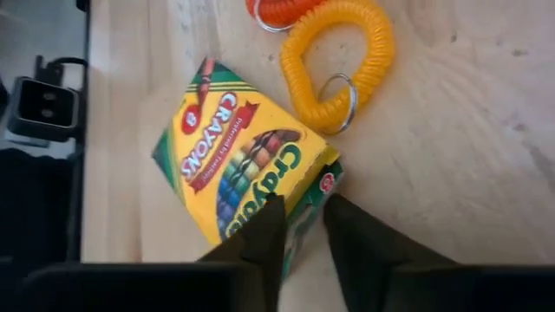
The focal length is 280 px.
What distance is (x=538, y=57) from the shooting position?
0.274ft

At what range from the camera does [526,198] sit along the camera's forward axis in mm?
82

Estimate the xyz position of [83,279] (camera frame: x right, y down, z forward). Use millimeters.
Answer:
(-24, 15, 35)

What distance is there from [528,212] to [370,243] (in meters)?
0.054

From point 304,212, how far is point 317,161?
0.020 meters

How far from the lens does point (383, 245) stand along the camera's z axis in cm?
6.5

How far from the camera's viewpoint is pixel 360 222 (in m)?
0.079

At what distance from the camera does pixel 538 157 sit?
0.081 m

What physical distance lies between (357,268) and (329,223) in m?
0.027

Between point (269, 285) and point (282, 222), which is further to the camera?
point (282, 222)

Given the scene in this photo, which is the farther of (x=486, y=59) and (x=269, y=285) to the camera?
(x=486, y=59)

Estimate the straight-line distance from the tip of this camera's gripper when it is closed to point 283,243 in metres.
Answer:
0.028

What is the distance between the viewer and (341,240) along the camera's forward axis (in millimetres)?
87

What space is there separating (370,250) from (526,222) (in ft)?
0.176

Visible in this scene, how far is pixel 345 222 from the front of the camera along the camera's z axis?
0.082m

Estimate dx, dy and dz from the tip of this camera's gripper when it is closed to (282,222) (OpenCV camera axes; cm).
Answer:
(-1.0, 0.0, -2.8)

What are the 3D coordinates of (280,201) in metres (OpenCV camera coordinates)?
(0.001, 0.015, 0.096)

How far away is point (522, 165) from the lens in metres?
0.083

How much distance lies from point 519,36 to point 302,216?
0.298ft

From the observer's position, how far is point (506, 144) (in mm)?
85

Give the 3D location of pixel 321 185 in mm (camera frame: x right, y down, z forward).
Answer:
(16, 10, 102)

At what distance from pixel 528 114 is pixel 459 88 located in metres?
0.020

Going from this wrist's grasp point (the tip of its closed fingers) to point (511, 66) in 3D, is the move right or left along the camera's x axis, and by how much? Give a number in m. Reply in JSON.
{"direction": "right", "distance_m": 0.062}

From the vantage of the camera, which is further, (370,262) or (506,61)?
(506,61)
